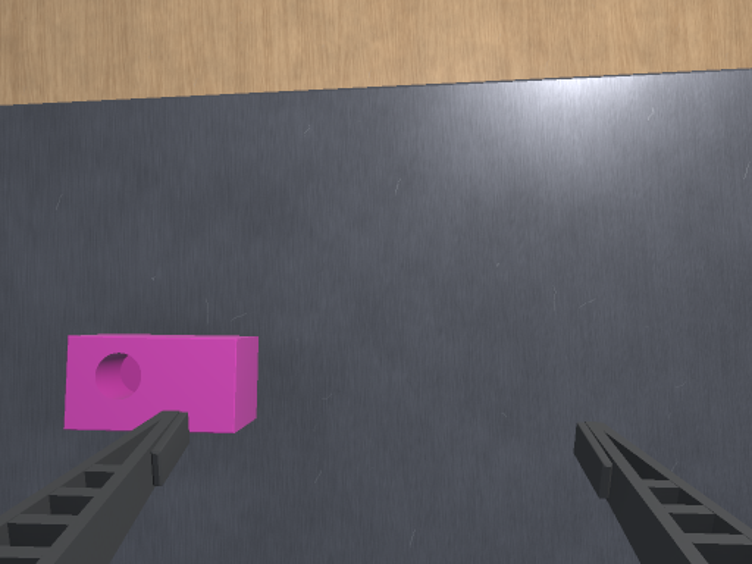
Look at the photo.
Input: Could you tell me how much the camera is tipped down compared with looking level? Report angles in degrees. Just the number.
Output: 86
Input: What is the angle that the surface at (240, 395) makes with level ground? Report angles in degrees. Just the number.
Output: 88
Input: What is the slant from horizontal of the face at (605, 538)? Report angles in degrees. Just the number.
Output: 0
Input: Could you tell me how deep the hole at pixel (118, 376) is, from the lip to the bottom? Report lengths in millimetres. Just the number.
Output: 29
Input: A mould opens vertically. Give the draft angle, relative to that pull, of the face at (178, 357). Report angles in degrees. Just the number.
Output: 90
